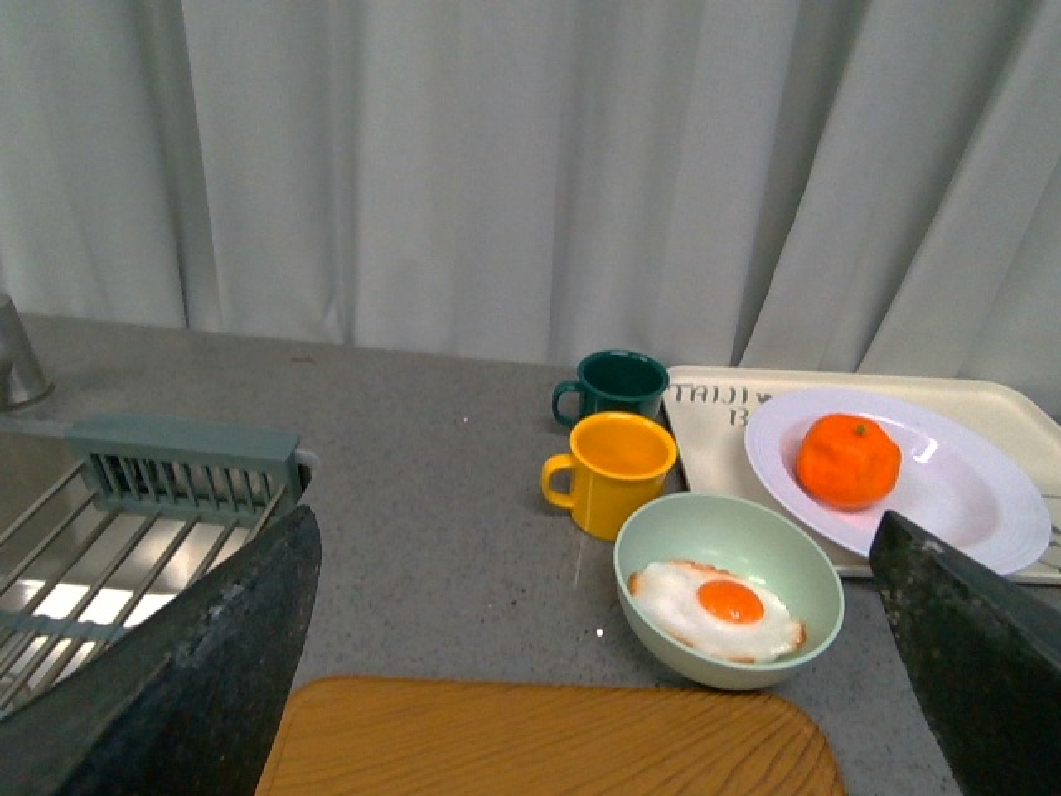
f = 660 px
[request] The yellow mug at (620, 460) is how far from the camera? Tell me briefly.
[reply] The z-distance from the camera to the yellow mug at (620, 460) is 50.4 centimetres.
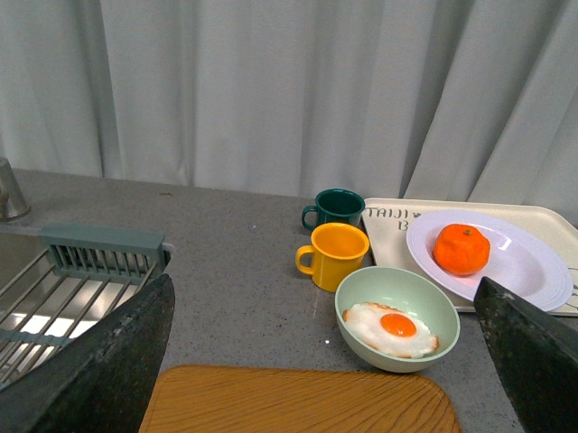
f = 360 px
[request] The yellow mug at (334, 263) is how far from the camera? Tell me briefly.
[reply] The z-distance from the camera to the yellow mug at (334, 263) is 45.6 centimetres.
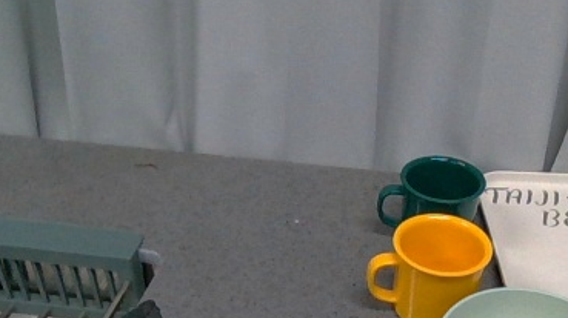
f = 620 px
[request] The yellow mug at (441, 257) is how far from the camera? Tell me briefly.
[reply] The z-distance from the camera to the yellow mug at (441, 257) is 50.6 centimetres.
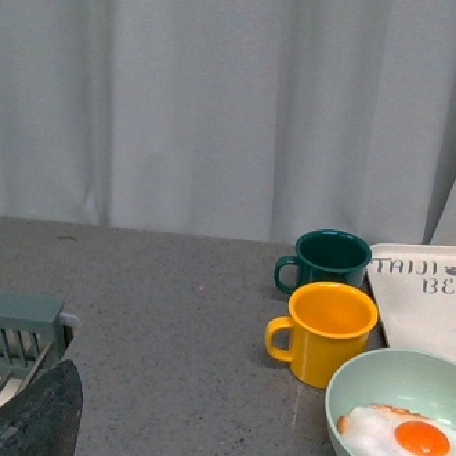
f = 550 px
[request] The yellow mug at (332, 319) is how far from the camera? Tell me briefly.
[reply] The z-distance from the camera to the yellow mug at (332, 319) is 50.5 centimetres.
